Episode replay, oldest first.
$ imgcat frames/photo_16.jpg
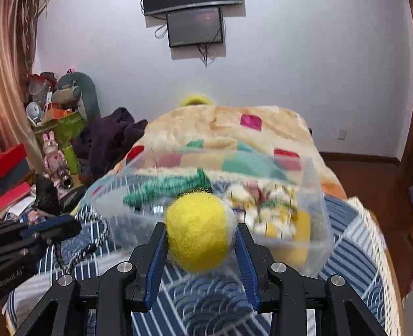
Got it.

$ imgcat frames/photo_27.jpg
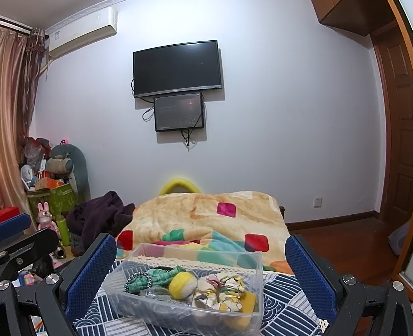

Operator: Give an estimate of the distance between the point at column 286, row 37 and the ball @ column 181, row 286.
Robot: 197.2 centimeters
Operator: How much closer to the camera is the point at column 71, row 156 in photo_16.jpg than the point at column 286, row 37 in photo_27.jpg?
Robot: 53.8 centimeters
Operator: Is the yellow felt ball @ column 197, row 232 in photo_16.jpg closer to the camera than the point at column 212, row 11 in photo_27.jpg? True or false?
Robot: True
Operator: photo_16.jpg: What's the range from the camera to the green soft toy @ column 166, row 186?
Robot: 24.2 centimeters
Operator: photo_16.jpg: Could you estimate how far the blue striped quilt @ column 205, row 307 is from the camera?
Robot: 16.4 centimeters
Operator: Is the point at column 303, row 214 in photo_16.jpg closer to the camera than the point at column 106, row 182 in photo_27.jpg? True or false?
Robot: True
